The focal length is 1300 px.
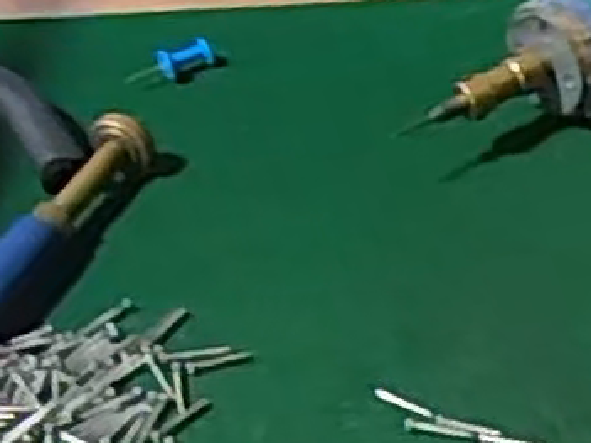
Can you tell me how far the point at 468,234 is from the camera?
0.271 m

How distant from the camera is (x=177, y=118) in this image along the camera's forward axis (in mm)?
317

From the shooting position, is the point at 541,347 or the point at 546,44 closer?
the point at 541,347

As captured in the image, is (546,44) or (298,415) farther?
(546,44)

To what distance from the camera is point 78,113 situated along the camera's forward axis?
32.8 centimetres

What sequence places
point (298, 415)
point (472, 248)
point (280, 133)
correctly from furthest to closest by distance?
point (280, 133) > point (472, 248) > point (298, 415)

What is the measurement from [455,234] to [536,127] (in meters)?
0.037

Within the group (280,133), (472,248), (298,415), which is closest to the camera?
(298,415)

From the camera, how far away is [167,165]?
30.3cm

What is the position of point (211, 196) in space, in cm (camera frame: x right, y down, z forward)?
(-1.9, -0.6, 29.6)

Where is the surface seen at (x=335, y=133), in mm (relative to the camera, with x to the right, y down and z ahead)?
(9, -20, 305)

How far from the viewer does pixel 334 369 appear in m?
0.245

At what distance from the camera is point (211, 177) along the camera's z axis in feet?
0.987

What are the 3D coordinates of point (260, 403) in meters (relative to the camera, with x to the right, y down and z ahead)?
(-0.006, 0.033, 0.240)

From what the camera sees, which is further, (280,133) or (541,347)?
(280,133)

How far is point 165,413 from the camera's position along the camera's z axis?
0.241 m

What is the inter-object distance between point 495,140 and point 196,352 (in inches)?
3.38

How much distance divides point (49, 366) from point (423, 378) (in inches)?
2.82

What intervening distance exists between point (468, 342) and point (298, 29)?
0.125m

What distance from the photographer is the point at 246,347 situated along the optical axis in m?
0.253

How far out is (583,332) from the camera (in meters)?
0.245

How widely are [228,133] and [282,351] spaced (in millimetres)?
76
